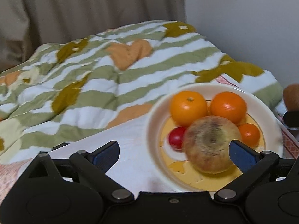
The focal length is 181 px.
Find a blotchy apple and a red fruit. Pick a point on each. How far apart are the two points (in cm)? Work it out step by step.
Blotchy apple: pixel (209, 145), depth ~ 19.4 cm
Red fruit: pixel (176, 137), depth ~ 24.1 cm
Offset in the image plane ~ 3.5 cm
Depth offset = 24.1 - 19.4 = 4.7 cm
Total distance = sqrt(offset in the image plane**2 + depth offset**2) = sqrt(3.5**2 + 4.7**2) = 5.9 cm
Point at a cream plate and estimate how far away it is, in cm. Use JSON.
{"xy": [269, 119], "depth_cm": 25.3}
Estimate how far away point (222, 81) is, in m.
0.380
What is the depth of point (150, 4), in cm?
123.3
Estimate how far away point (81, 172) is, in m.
0.076
